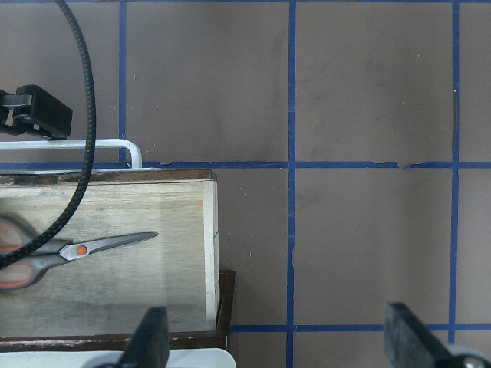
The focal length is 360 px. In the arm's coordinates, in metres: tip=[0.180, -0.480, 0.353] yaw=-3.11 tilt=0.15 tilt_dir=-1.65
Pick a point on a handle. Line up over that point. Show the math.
Handle: pixel (28, 271)
Going straight down, the gripper lands at: (254, 235)
Gap right in the picture ≈ -0.247 m
Gap up in the picture ≈ -0.020 m
Picture right, in the arm's axes = (cos(yaw), sin(yaw)) = (cos(-3.11), sin(-3.11)) = (-1.000, -0.032)
Picture up, in the arm's axes = (-sin(yaw), cos(yaw)) = (0.032, -1.000)
Move = gap right × picture right + gap up × picture up = -0.247 × (-1.000, -0.032) + (-0.020) × (0.032, -1.000) = (0.246, 0.028) m
New position = tip + move = (0.180, -0.480) + (0.246, 0.028) = (0.426, -0.452) m
Distance to move = √(0.246² + 0.028²) = 0.248 m
Lined up before the move (within 0.02 m)? 0.248 ≥ 0.02, so no
